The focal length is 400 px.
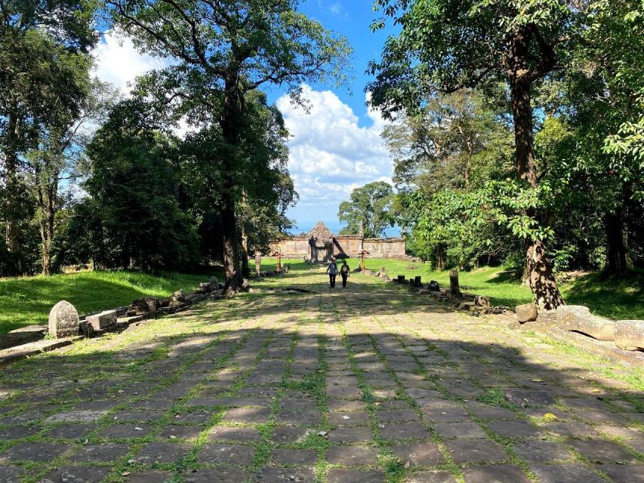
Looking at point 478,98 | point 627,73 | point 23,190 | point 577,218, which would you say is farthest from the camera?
point 478,98

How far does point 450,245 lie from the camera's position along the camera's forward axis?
24.6 meters

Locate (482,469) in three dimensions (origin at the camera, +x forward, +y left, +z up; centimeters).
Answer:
(269, -108, -155)

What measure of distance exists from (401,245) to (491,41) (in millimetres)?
40228

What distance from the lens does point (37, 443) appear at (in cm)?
312

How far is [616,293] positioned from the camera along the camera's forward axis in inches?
524

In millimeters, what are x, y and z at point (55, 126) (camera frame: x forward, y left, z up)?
(12977, 8694, 3756)

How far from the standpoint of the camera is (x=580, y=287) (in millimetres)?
15250

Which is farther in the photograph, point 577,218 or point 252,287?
point 252,287

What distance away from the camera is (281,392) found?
13.9ft

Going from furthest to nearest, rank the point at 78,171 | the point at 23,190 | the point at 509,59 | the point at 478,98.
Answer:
1. the point at 478,98
2. the point at 78,171
3. the point at 23,190
4. the point at 509,59

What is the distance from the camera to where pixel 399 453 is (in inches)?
115

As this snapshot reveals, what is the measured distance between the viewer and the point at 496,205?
25.9 feet

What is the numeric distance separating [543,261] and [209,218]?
1985cm

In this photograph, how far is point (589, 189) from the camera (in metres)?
8.71

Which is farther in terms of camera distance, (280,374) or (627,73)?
(627,73)

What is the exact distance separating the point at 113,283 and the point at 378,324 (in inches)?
427

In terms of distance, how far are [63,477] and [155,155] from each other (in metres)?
14.5

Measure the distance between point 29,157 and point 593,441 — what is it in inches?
769

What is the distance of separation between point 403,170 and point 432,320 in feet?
71.0

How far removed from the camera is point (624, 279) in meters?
13.9

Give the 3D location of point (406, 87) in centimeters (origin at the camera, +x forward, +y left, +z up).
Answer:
(989, -210, 384)

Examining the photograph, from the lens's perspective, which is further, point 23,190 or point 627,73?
point 23,190
